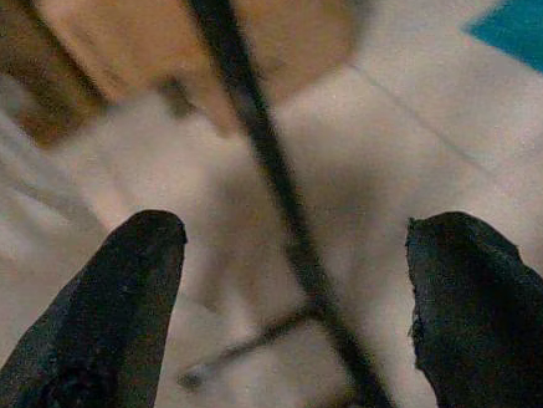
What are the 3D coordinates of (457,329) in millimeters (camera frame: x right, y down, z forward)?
(28, 19, 78)

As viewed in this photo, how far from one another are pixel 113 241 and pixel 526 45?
3.308ft

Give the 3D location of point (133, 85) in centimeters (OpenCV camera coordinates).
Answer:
(-24.4, -21.0, 87.3)

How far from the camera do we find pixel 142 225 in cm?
9.0

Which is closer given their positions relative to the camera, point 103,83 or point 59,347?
point 59,347

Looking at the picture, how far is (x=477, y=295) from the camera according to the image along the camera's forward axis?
75mm

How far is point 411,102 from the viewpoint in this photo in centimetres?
93.2

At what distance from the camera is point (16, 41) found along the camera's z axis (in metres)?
0.917

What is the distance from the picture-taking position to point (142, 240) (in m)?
0.083

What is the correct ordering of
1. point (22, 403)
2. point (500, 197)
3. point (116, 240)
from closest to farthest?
1. point (22, 403)
2. point (116, 240)
3. point (500, 197)

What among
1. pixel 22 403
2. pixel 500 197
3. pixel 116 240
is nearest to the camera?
pixel 22 403

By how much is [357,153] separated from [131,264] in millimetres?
861

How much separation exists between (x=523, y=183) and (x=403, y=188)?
18.7 cm

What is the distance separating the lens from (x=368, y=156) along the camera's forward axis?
90.4 centimetres

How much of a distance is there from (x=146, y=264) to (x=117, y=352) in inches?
0.64

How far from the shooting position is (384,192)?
0.862 m

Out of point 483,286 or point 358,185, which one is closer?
point 483,286

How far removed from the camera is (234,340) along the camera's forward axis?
823 millimetres

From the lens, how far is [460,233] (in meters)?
0.087

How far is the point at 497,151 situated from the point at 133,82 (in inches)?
24.94

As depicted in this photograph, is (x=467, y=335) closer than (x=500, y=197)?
Yes

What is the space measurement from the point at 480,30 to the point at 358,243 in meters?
0.491

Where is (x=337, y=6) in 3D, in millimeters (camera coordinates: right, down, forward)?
(119, -356, 897)
